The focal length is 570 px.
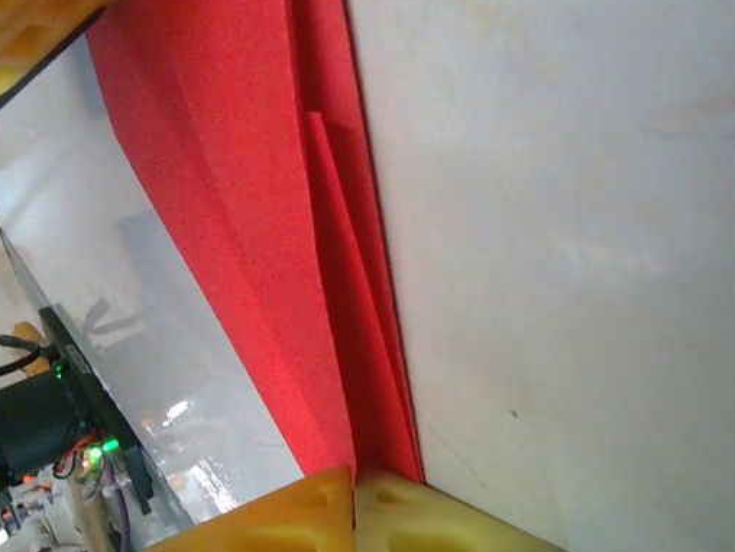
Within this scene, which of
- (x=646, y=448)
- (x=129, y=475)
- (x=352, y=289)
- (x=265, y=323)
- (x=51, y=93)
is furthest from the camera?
(x=129, y=475)

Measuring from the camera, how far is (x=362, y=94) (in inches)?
2.54

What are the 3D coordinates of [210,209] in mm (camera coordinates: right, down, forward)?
(-29, -12, 105)

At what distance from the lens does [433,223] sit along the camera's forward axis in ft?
0.206

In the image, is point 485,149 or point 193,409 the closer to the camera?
point 485,149

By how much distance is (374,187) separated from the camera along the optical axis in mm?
67

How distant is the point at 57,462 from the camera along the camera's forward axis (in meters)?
0.375

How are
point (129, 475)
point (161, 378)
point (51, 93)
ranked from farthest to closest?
1. point (129, 475)
2. point (161, 378)
3. point (51, 93)

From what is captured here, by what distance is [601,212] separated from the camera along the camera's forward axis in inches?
1.84

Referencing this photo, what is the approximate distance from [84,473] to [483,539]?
1.309 feet

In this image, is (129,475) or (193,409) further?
(129,475)

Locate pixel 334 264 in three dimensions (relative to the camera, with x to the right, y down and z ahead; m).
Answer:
(-0.004, -0.002, 0.077)

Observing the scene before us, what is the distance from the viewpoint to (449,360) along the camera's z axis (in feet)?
0.226

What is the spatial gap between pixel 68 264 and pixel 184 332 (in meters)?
0.162

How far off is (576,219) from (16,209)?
0.437 m

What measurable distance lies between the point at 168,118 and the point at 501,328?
7.6 centimetres

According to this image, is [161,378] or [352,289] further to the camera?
[161,378]

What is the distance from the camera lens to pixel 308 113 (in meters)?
0.069

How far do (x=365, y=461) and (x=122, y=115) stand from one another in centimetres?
9.1

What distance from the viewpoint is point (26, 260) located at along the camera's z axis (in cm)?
47.1

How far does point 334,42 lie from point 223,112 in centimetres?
2.8

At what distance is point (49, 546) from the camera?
1159mm

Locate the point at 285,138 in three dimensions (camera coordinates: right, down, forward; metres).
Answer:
(-0.011, -0.018, 0.074)
